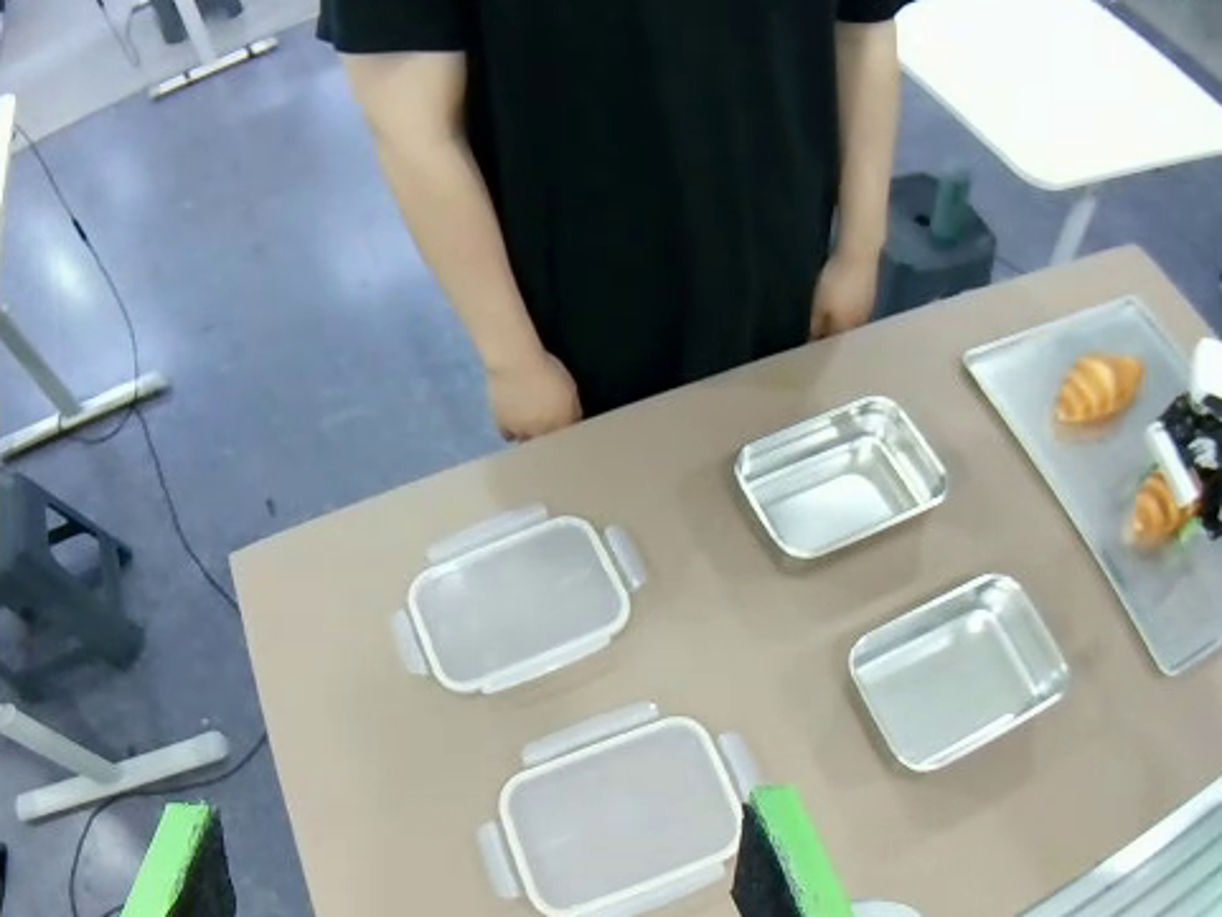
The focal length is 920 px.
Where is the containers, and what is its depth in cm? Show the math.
Location: (842, 476)
Endpoints: (815, 417), (867, 536)
Size in pixels = sqrt((867 - 815)^2 + (536 - 417)^2) = 130 px
Real size ≈ 12.3 cm
Depth = focal length * real size / size in pixels = 920 * 12.3 / 130 = 87.0 cm
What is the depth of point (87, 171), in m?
2.778
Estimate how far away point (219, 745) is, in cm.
173.4
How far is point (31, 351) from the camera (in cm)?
196.0
